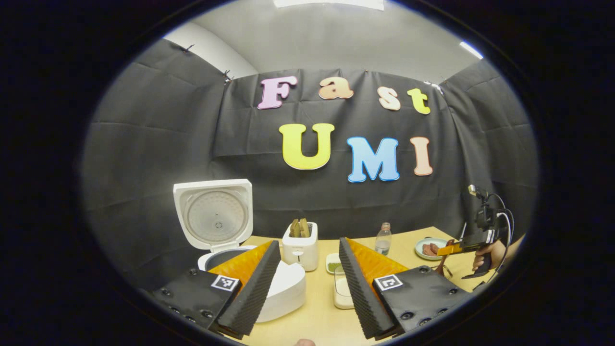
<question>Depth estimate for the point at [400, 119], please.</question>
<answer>About 35.3 in.</answer>
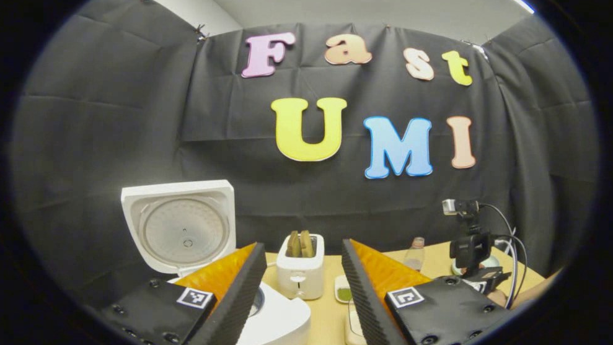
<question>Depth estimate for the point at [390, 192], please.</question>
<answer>About 34.0 in.</answer>
